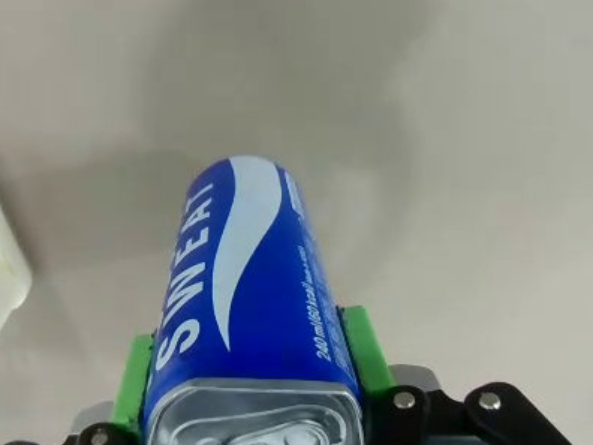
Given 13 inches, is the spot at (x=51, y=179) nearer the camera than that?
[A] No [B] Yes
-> B
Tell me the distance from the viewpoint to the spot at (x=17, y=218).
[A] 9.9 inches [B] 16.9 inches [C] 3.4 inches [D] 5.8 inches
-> A
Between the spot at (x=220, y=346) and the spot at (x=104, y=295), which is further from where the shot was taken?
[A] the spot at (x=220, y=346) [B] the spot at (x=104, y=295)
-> B
